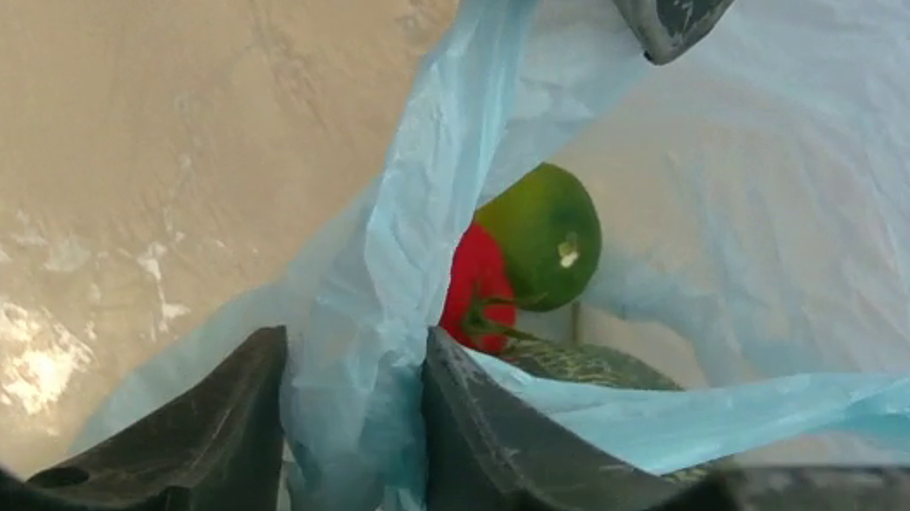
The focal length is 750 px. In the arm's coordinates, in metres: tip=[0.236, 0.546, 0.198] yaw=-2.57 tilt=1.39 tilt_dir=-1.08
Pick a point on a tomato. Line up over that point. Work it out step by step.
Tomato: at (473, 289)
Going straight down, the gripper lands at: (348, 348)
Gap right in the picture ≈ 0.114 m
Gap up in the picture ≈ 0.094 m
Picture right, in the arm's axes = (cos(yaw), sin(yaw)) = (cos(-2.57), sin(-2.57)) = (-0.841, -0.541)
Picture up, in the arm's axes = (-sin(yaw), cos(yaw)) = (0.541, -0.841)
Move = gap right × picture right + gap up × picture up = 0.114 × (-0.841, -0.541) + 0.094 × (0.541, -0.841) = (-0.045, -0.141) m
Target = tip + move = (0.236, 0.546) + (-0.045, -0.141) = (0.191, 0.405) m
Length of the move = √((-0.045)² + (-0.141)²) = 0.148 m
Already lined up (within 0.02 m)? 0.148 ≥ 0.02, so no
